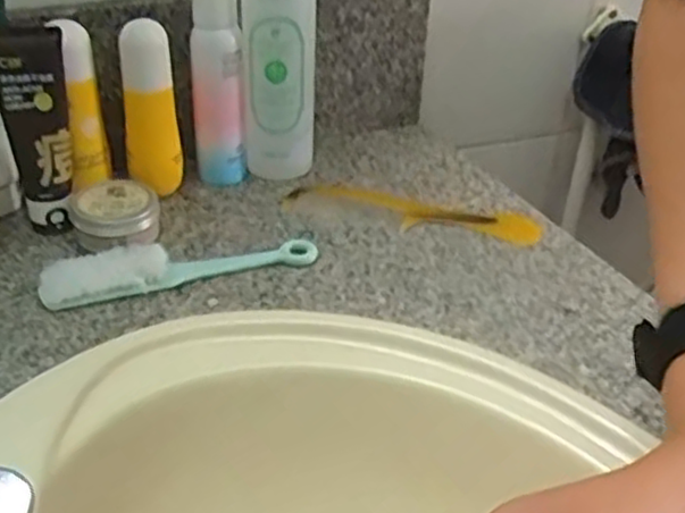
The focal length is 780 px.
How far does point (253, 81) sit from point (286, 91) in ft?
0.10

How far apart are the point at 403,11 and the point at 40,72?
0.36 meters

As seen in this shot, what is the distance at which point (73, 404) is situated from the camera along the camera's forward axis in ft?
1.43

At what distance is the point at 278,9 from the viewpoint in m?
0.62

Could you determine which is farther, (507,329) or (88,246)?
(88,246)

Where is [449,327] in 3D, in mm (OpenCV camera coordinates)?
(71, 48, 543)

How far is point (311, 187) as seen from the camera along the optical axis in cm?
69.7

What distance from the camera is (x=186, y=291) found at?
556mm

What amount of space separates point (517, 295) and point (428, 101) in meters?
0.31

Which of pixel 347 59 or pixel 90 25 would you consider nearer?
pixel 90 25

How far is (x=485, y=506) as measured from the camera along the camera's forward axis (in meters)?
0.52

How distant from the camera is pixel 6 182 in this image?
625mm

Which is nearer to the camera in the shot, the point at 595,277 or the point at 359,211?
the point at 595,277

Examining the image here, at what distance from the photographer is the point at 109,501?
0.41 metres

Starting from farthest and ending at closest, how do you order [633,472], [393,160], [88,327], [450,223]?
[393,160] → [450,223] → [88,327] → [633,472]

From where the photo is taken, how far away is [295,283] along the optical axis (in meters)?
0.57

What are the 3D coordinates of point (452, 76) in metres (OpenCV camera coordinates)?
(0.109, -0.182, 0.822)

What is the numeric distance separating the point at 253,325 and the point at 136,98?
0.24 m

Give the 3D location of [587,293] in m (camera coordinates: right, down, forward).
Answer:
(0.171, 0.027, 0.582)

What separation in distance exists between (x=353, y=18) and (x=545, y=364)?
1.266 ft

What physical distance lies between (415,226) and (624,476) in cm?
36.7

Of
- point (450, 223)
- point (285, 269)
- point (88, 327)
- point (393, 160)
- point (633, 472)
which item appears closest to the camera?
point (633, 472)

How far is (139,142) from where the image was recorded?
658 millimetres
